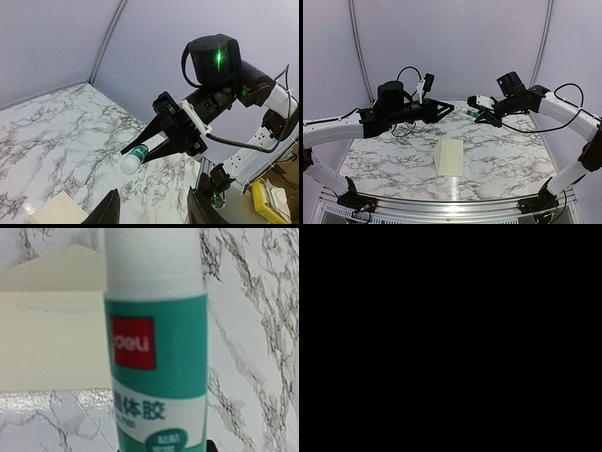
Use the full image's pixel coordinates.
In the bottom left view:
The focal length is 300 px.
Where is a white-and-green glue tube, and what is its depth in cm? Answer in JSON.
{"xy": [156, 346], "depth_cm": 4.9}
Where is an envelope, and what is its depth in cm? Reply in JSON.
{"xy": [43, 342], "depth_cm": 30.7}
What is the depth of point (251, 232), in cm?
44.8
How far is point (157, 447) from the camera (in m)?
0.053
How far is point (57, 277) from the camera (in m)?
0.332
